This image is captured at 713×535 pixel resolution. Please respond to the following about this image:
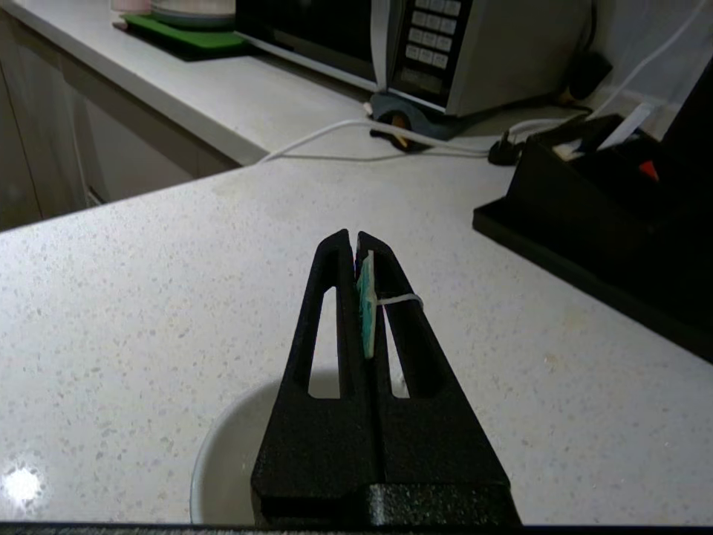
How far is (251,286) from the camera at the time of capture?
359mm

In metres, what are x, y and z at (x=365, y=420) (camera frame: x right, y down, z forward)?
(0.001, 0.025, 0.080)

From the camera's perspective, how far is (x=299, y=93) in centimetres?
74.5

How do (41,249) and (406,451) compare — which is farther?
(41,249)

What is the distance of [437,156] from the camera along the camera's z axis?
1.996ft

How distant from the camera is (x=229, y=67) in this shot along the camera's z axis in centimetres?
81.3

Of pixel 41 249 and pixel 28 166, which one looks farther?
pixel 28 166

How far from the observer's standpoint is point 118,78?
78.8 cm

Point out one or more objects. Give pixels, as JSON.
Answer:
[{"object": "tea-bag tag", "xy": [365, 313]}]

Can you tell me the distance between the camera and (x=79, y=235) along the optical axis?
0.375 metres

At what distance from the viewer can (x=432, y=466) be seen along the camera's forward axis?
0.238ft

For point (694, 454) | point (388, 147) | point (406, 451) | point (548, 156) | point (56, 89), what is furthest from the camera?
point (56, 89)

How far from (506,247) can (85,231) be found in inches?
14.44

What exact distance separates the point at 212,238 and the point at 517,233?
267 mm

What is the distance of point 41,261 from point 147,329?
0.370 ft

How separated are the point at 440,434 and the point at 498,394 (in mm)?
253

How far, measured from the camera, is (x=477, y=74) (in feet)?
2.105

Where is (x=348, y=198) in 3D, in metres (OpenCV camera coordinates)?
(-0.009, -0.069, 0.490)
